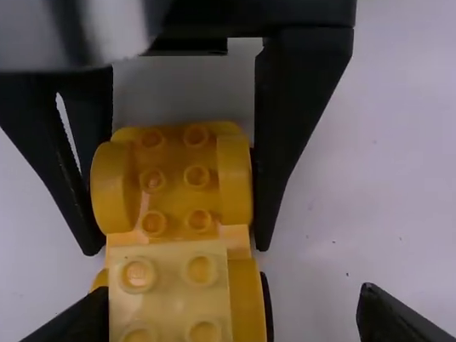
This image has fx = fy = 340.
Side to side, the width of the rounded yellow block near <116, 194> is about 1.5 centimetres.
The direct distance between the rounded yellow block near <116, 194> and the yellow plastic block near <170, 320> works out to 4.2 centimetres.
The actual length of the rounded yellow block near <116, 194> is close to 3.0 centimetres.
The depth at the yellow plastic block near <170, 320> is 8.7 centimetres.
From the lens, the rounded yellow block near <116, 194> is about 10.4 centimetres away.
